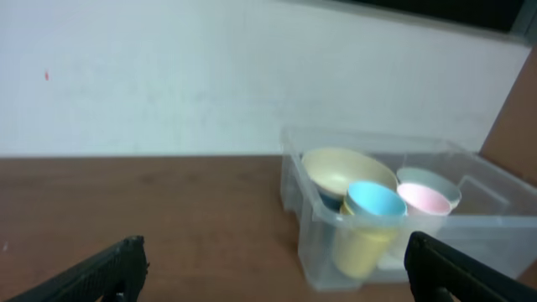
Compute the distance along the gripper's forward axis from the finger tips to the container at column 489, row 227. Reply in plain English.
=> Still 18.5 centimeters.
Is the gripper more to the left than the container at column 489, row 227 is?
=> yes
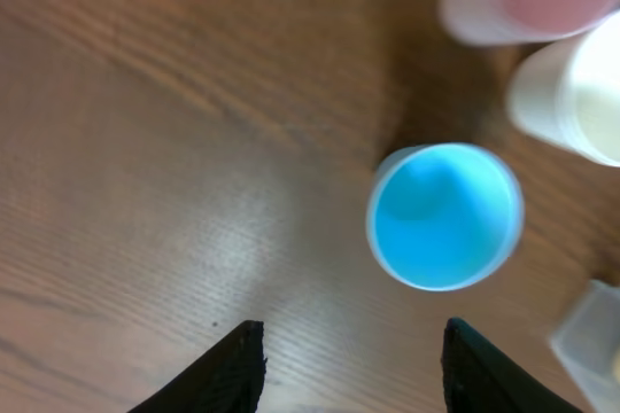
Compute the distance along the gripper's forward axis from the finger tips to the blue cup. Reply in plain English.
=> Still 16.2 centimeters.
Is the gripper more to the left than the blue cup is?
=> yes
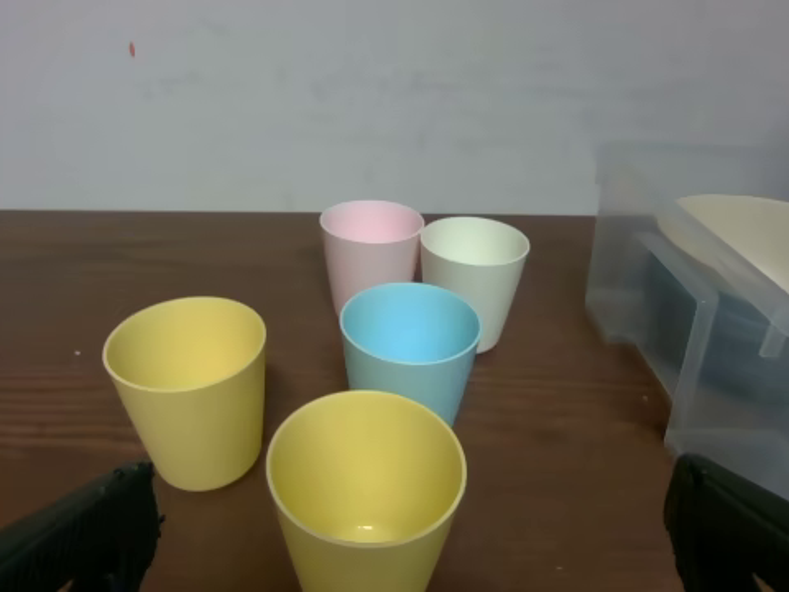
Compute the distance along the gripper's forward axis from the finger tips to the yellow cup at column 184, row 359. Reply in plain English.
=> Still 17.7 centimeters.
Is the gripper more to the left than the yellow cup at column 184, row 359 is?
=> no
